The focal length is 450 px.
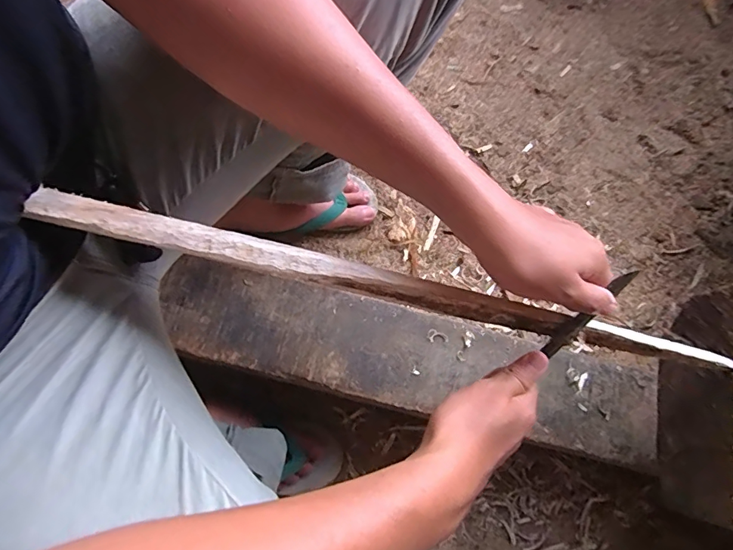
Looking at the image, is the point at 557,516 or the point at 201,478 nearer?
the point at 201,478

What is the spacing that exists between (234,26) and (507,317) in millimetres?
266

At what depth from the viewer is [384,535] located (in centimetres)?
23.6

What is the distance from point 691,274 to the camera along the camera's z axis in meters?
0.682

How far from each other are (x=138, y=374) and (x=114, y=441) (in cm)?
6.0

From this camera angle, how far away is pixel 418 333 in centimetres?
54.0

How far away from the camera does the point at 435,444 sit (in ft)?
0.957

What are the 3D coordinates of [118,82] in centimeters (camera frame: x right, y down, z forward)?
(-18.7, -14.5, 33.9)

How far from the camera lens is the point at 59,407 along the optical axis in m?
0.302

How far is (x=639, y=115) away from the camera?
77.3 cm

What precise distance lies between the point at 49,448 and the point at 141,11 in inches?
10.57

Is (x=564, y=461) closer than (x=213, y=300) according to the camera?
No

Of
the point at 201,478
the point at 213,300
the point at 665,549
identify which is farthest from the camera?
the point at 665,549

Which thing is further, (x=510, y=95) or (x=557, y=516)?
(x=510, y=95)

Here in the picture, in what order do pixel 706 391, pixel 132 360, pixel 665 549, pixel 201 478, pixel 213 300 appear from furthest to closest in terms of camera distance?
1. pixel 665 549
2. pixel 213 300
3. pixel 706 391
4. pixel 132 360
5. pixel 201 478

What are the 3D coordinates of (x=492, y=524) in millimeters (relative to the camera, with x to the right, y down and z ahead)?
(170, 338, 601)

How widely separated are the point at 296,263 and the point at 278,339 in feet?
0.750

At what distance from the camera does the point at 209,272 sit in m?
0.527

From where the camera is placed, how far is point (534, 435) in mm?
528

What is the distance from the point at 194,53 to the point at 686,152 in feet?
2.597

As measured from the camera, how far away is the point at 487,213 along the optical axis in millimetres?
278

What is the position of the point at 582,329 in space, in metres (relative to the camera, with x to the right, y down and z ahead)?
(0.169, 0.043, 0.350)

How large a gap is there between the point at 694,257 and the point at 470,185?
24.11 inches
